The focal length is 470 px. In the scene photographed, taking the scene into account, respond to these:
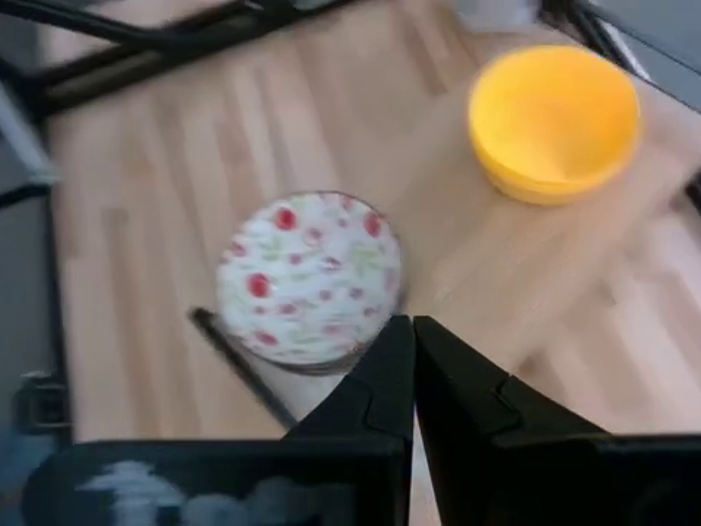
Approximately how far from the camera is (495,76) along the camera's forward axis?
342 millimetres

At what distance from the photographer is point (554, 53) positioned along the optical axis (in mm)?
338

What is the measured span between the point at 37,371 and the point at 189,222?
24.2 centimetres

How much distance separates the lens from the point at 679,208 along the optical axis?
496mm

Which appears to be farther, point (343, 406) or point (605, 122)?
point (605, 122)

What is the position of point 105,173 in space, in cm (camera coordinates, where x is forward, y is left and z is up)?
(65.6, 32.9, 12.1)

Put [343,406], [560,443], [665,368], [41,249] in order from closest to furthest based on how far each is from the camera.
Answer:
[560,443] < [343,406] < [665,368] < [41,249]

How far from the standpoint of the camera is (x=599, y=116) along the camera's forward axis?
1.130ft

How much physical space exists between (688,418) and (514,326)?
0.238m

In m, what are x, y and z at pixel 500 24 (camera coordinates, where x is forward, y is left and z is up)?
(0.593, -0.192, 0.305)

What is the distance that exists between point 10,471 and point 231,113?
48.7cm

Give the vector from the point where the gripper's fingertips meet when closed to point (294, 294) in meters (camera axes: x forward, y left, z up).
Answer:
(0.222, 0.055, -0.003)

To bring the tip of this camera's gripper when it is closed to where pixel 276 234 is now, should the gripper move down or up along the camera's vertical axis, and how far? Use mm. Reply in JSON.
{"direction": "up", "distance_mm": 38}

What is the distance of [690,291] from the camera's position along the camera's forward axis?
46.7 centimetres

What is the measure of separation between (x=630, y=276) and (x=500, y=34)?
354mm

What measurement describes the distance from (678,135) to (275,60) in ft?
1.658

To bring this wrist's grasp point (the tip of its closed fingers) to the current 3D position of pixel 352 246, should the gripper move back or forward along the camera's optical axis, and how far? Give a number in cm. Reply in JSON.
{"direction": "forward", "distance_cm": 21.9}

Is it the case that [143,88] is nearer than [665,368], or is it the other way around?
[665,368]

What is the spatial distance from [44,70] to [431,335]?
0.834m

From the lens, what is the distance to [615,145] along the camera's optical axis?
0.334 metres

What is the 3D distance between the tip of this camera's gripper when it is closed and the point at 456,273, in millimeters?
270

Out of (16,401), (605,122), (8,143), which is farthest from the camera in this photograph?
(8,143)

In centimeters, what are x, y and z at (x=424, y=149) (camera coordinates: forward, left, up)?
(41.2, -6.5, 9.9)

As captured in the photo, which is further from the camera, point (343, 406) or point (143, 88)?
point (143, 88)

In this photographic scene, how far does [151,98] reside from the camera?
684 millimetres

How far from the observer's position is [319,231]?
33.0cm

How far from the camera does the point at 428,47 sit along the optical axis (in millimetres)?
624
